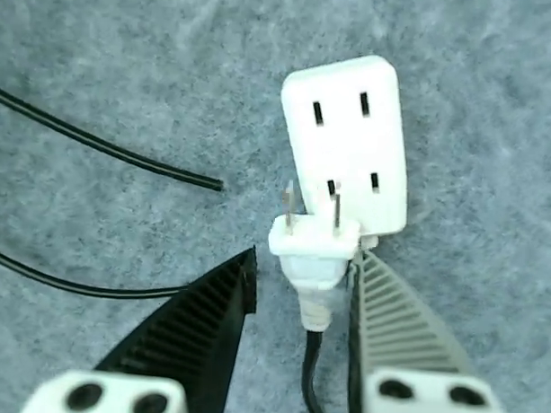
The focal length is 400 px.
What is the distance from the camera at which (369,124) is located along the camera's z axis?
109mm

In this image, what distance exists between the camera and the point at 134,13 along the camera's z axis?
0.11m

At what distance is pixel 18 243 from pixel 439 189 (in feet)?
0.48

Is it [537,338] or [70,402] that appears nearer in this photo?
[70,402]

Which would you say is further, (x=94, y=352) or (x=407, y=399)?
(x=94, y=352)

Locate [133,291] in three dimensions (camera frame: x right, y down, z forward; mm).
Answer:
(-53, 31, 151)

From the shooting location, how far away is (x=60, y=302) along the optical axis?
15.6 cm

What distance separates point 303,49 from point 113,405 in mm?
99

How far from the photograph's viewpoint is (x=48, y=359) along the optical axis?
168 mm

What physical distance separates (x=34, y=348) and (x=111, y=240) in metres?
0.06

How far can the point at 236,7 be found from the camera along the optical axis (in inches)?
4.45

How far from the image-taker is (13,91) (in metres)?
0.12

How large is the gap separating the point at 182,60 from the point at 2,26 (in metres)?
0.05

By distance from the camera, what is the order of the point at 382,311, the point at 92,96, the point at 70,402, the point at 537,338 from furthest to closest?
the point at 537,338 > the point at 92,96 > the point at 382,311 > the point at 70,402

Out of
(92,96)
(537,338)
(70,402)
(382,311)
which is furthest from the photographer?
(537,338)

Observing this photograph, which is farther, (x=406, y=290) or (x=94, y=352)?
(x=94, y=352)

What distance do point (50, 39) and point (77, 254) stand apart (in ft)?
0.24

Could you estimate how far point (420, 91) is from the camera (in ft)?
0.40

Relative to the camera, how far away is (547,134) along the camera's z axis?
0.413 feet

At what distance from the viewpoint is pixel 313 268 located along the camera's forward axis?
4.72 inches

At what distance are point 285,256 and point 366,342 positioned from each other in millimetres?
39

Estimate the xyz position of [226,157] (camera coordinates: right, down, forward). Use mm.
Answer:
(-16, -16, 131)

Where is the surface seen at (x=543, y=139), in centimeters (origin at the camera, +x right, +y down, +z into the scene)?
(8.3, -2.1, 12.7)
